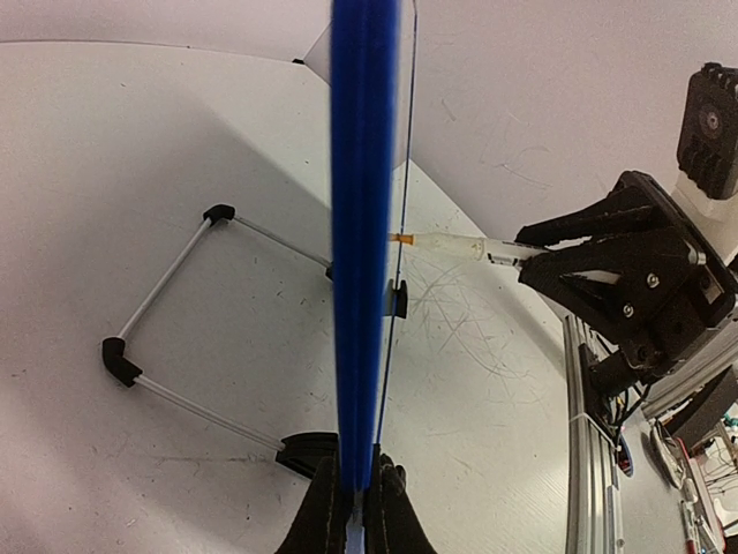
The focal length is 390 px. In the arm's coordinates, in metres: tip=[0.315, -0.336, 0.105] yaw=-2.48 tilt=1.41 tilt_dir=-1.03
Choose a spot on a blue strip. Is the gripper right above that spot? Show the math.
Blue strip: pixel (364, 23)
Spot straight below the gripper: (226, 531)
Offset right in the image ~ -0.056 m, after correcting for the viewing angle (in raw pixels, the point is right of the landing spot)
Offset up in the image ~ -0.006 m, after correcting for the viewing angle (in raw pixels, the point is above the landing spot)
Image right, in the arm's axes = (cos(yaw), sin(yaw)) = (cos(-2.48), sin(-2.48)) = (-0.789, -0.614)
Image up, in the arm's axes = (-sin(yaw), cos(yaw)) = (0.614, -0.789)
Move = offset right * image right + offset up * image up = -0.056 * (-0.789, -0.614) + (-0.006) * (0.614, -0.789) = (0.041, 0.039) m
Goal = tip + move = (0.315, -0.336) + (0.041, 0.039) = (0.356, -0.297) m
Distance to move = sqrt(0.041**2 + 0.039**2) = 0.057 m
Lined up (within 0.02 m)? 0.057 >= 0.02, so no
